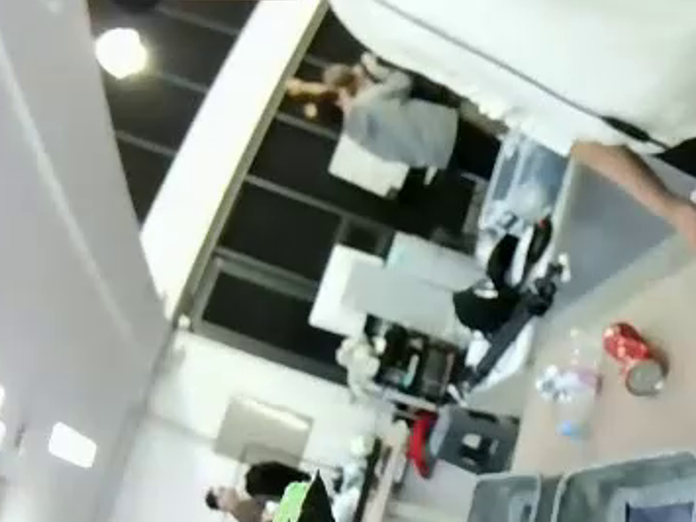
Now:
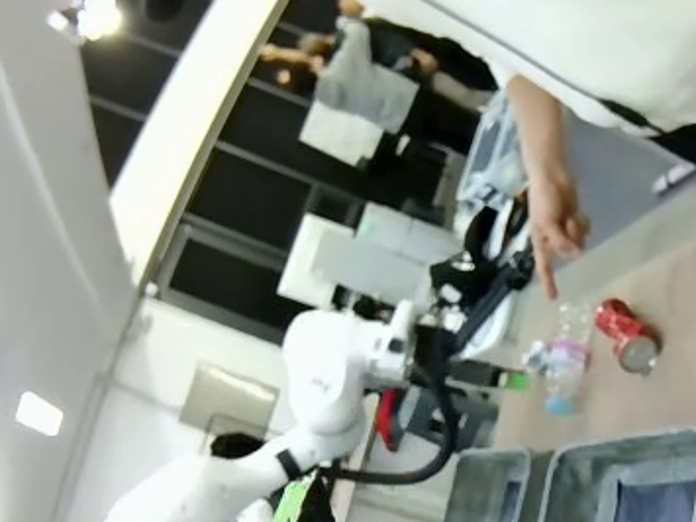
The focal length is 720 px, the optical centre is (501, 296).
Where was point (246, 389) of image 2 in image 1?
[279, 418]
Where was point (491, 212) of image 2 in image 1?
[512, 240]
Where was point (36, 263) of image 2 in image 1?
[66, 298]
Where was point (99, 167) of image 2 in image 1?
[127, 202]
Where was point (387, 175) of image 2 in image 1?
[416, 205]
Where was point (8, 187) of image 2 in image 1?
[37, 223]
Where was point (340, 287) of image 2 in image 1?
[371, 316]
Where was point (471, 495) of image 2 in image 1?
[488, 519]
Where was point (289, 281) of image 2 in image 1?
[320, 311]
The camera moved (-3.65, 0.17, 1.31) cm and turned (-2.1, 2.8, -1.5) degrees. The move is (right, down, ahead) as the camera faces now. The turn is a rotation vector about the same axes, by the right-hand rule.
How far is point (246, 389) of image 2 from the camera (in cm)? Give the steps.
Match in image 1: (279, 418)
Lens distortion: too large to triangulate
Depth ≈ 561.4 cm
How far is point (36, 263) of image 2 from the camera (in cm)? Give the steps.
Match in image 1: (66, 298)
Lens distortion: too large to triangulate
Depth ≈ 310.8 cm
